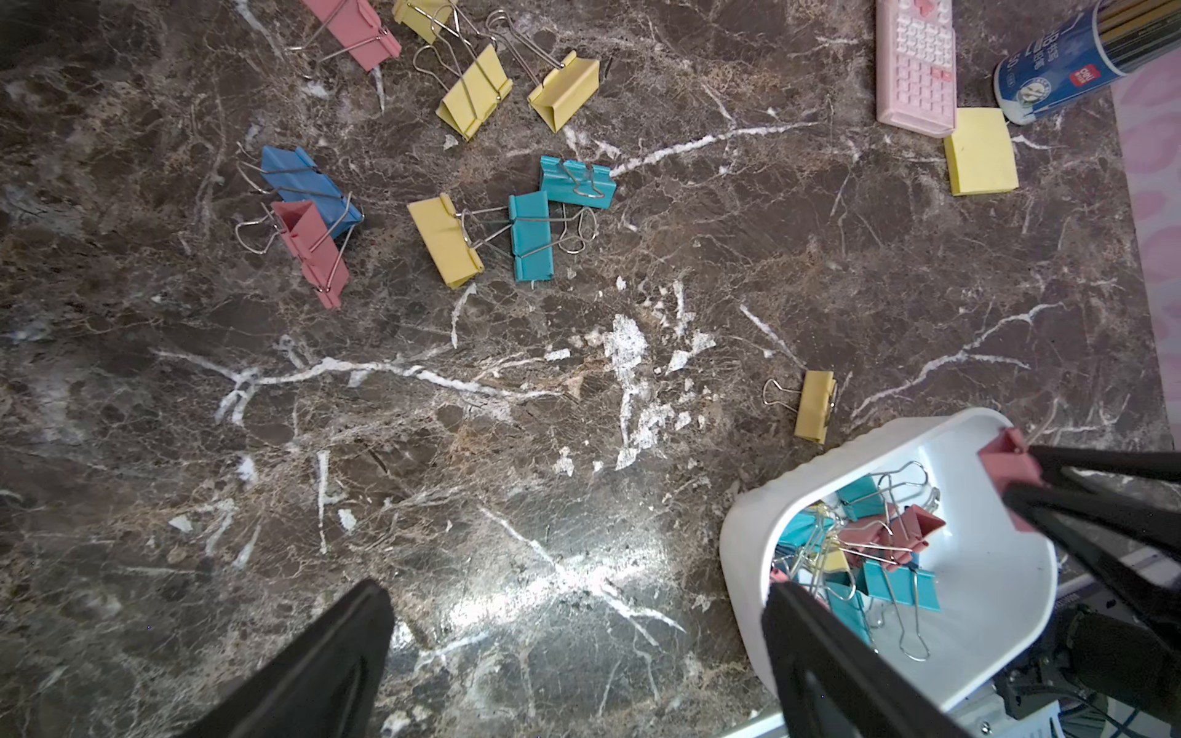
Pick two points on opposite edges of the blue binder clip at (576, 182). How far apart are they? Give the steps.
Real size ≈ 5.0 cm
Edge pixels: (541, 177), (615, 189)
Size in the image = √((615 − 541)² + (189 − 177)²) = 75 px
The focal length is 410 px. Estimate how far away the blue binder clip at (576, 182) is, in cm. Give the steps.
Distance = focal length × real size ÷ size in the image = 410 × 5.0 ÷ 75 = 27.3 cm
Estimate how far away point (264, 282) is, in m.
0.244
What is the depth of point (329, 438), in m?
0.248
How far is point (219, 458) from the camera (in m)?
0.233
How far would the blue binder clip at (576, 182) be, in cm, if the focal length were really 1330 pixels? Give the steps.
Distance = focal length × real size ÷ size in the image = 1330 × 5.0 ÷ 75 = 88.7 cm
